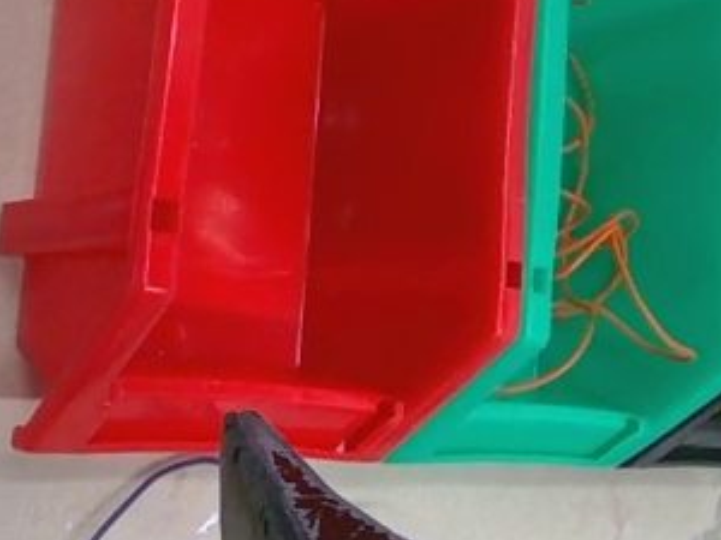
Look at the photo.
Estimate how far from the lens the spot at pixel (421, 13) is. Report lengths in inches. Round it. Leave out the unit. 13
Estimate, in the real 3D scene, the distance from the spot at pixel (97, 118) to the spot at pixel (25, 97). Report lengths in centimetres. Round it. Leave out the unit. 4
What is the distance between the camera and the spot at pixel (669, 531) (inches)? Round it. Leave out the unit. 19
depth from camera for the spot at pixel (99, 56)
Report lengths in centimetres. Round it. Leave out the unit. 26
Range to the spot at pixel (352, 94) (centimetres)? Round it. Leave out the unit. 34
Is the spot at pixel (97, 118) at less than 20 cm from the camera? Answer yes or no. no
